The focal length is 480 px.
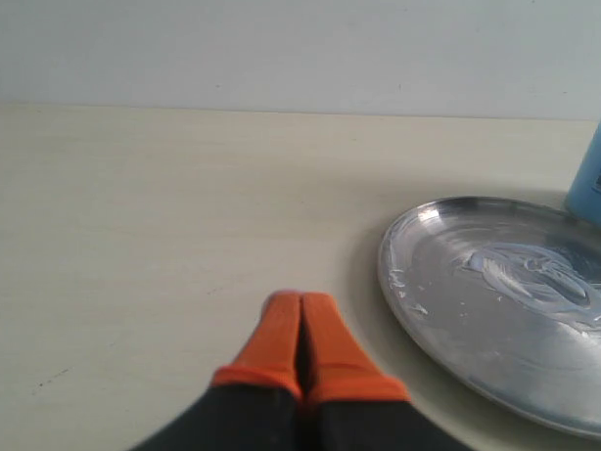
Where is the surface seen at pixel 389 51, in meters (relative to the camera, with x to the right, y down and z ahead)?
(0.117, -0.231, 0.632)

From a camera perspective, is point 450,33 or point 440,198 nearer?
point 440,198

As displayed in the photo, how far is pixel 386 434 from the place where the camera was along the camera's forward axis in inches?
2.57

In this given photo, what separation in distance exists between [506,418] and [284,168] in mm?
328

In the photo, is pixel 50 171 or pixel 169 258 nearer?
pixel 169 258

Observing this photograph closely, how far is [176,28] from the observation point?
1.917 ft

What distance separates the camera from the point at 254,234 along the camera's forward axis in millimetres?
430

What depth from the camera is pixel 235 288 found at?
0.37 m

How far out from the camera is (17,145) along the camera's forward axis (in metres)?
0.53

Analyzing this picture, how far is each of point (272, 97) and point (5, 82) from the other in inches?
13.20

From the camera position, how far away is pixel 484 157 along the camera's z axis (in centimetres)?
59.1

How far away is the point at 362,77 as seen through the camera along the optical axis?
0.65 meters

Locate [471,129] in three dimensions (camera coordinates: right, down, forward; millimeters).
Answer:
(235, -132, 663)

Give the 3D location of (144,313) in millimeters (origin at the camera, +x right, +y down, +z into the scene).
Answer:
(-111, 62, 346)

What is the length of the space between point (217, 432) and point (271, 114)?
0.62 m

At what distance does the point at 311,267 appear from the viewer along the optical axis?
1.308 feet

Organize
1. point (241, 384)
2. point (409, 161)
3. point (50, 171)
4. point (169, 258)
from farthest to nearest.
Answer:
point (409, 161)
point (50, 171)
point (169, 258)
point (241, 384)

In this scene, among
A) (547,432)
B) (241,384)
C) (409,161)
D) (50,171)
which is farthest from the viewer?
(409,161)

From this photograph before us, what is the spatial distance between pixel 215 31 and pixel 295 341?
57.3 cm

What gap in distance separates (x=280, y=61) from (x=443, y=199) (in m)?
0.30

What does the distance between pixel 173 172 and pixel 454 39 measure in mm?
408

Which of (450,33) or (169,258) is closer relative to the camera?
(169,258)

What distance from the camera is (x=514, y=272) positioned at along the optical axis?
1.328 feet
